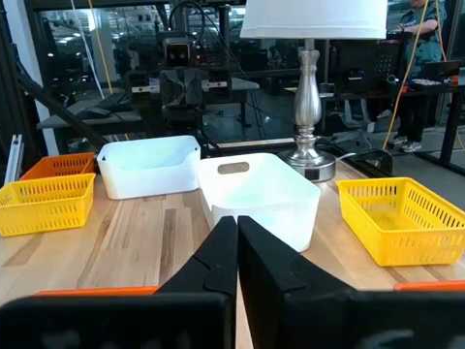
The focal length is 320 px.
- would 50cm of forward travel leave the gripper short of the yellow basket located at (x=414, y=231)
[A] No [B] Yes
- A
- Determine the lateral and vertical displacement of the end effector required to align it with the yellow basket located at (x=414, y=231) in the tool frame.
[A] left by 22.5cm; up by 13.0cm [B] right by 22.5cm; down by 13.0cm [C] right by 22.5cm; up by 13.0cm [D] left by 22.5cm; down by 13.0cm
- B
